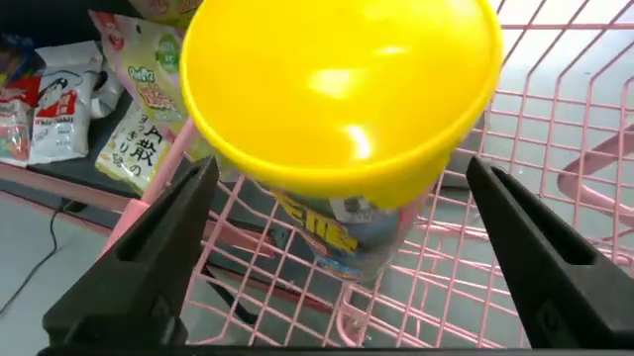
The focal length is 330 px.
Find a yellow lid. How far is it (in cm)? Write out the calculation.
Position in the image: (338, 87)
Edge pixels: (186, 103), (485, 103)
Size in pixels = 485 - 186 = 299 px
True size: about 6.0 cm
Depth = focal length * true size / size in pixels = 330 * 6.0 / 299 = 6.6 cm
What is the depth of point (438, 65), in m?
0.064
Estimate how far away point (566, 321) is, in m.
0.072
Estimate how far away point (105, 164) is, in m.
0.494
